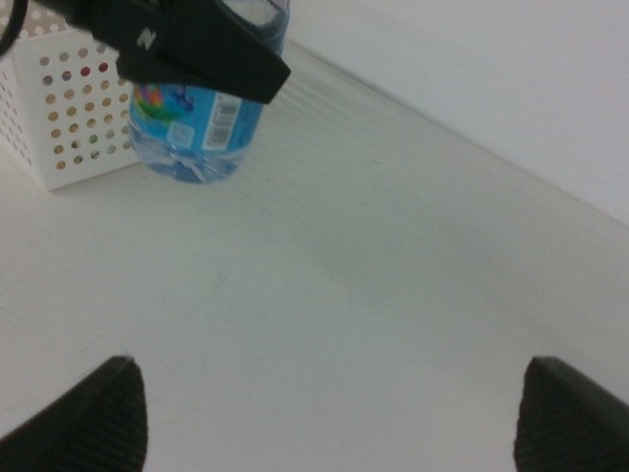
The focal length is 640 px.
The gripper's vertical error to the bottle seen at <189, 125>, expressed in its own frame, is 0.5 inches up.
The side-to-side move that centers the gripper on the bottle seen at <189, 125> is 2.3 inches left.
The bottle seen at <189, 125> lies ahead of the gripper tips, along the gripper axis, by 7.6 inches.
